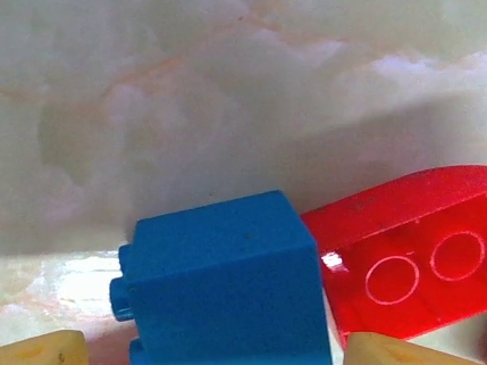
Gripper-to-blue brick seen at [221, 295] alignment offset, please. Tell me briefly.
Correction is 0.1 inches to the right and 0.4 inches up.
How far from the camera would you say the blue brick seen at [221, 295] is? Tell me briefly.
I'd say 3.5 inches.
